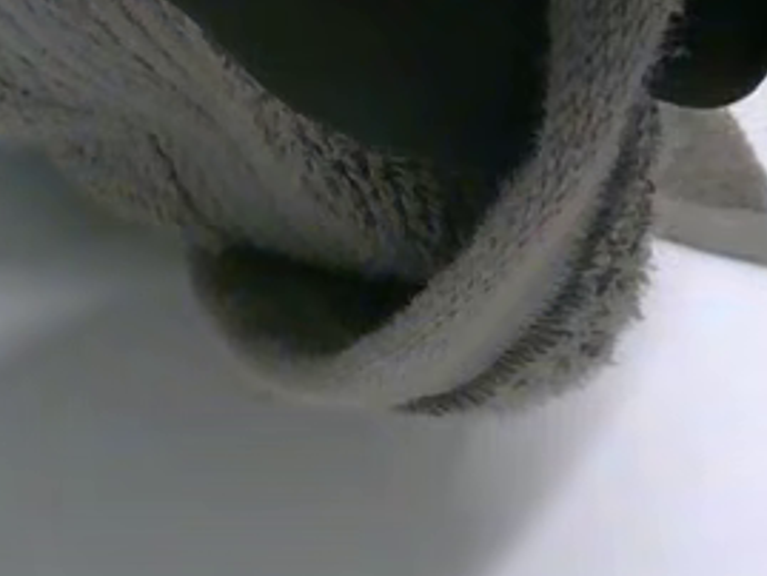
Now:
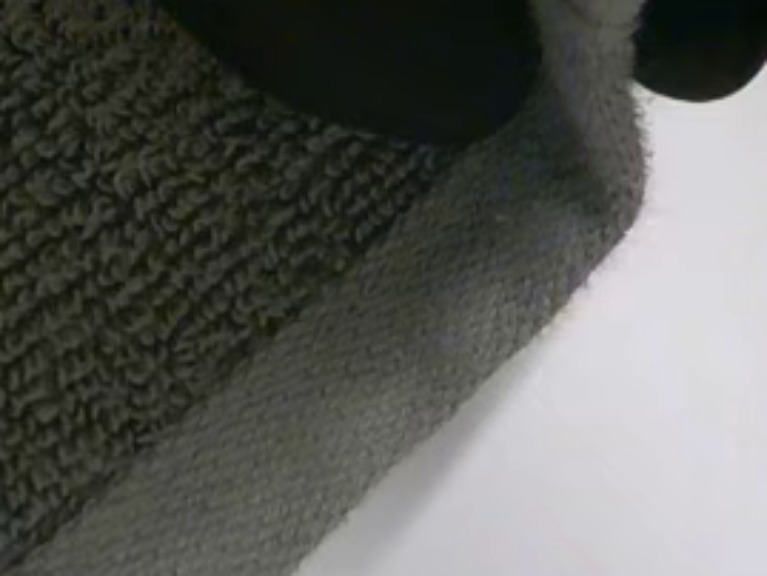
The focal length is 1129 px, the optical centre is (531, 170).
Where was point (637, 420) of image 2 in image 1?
out of view
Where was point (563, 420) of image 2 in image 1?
out of view
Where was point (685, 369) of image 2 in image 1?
out of view
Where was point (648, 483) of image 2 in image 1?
out of view
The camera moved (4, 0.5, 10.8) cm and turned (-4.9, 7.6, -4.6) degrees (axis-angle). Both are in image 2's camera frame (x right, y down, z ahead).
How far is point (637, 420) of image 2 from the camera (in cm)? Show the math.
In image 1: out of view, so can't triangulate
Depth by eye: about 23.0 cm
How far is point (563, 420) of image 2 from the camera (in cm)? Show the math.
In image 1: out of view, so can't triangulate
Depth by eye: about 21.3 cm
